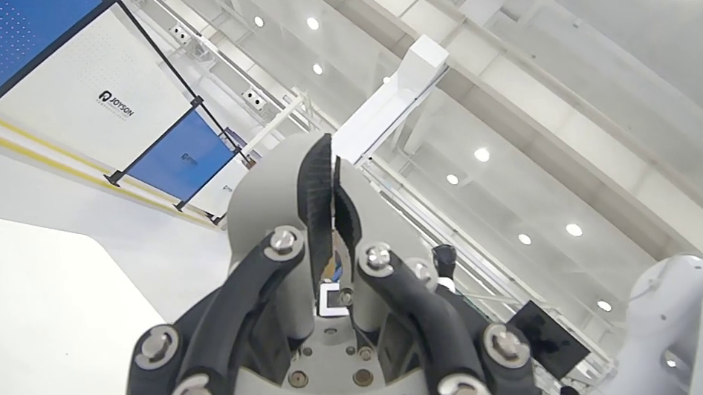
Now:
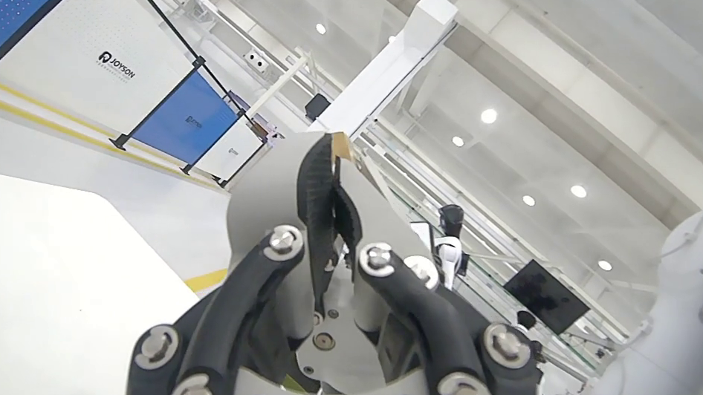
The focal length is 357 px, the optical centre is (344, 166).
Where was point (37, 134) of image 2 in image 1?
[34, 169]
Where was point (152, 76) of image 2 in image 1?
[150, 114]
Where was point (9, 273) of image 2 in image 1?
[5, 314]
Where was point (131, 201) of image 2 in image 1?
[123, 238]
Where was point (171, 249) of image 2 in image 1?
[161, 288]
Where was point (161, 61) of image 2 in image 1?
[160, 100]
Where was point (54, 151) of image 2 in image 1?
[49, 186]
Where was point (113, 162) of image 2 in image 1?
[107, 199]
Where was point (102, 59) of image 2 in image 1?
[102, 97]
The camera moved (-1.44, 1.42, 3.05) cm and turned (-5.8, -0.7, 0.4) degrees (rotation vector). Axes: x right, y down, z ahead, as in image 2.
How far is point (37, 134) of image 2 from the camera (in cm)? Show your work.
In image 1: (34, 169)
Lens distortion: too large to triangulate
Depth ≈ 209.7 cm
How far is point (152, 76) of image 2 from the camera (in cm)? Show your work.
In image 1: (150, 114)
Lens distortion: small
Without the rotation = (150, 114) rotated by (5.8, 0.7, -0.4) degrees = (151, 78)
Disparity in y = 78 - 76 = 2 px, too small to triangulate
Depth ≈ 303.7 cm
